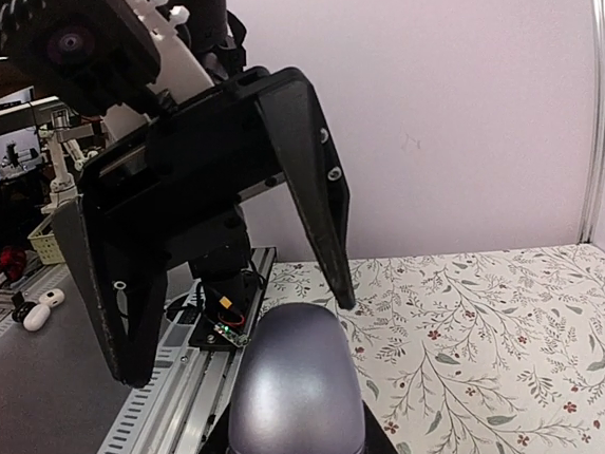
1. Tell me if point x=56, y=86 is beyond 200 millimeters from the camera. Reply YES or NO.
NO
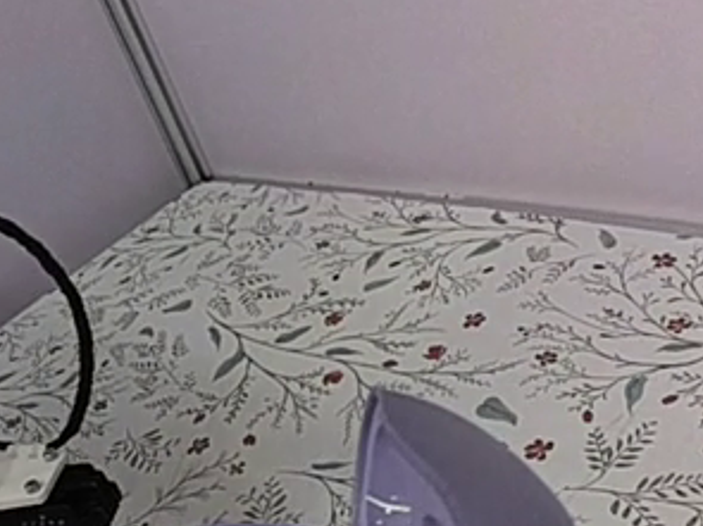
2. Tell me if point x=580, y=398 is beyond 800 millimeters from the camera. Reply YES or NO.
NO
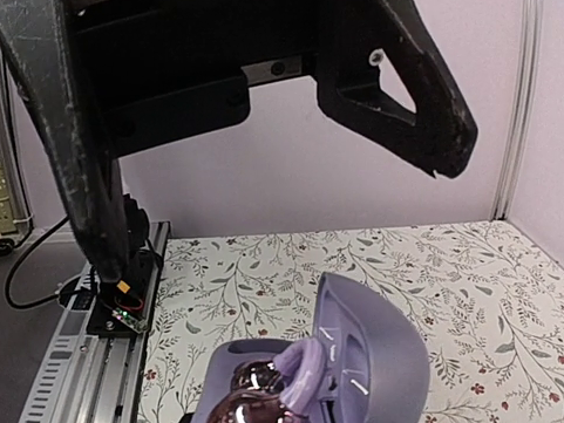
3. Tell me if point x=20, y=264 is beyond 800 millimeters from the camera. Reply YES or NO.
NO
